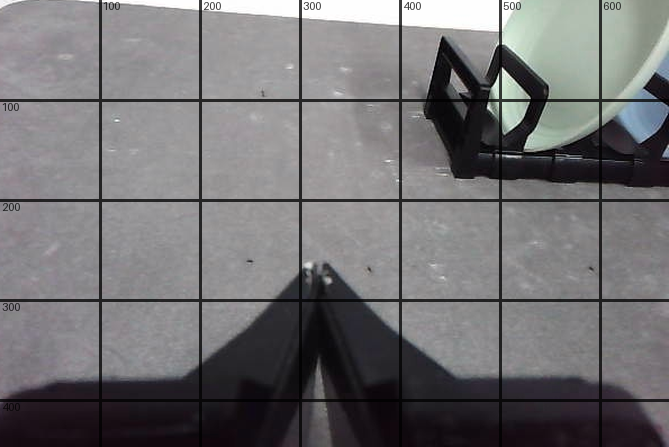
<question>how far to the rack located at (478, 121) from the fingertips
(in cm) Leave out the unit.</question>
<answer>31.6</answer>
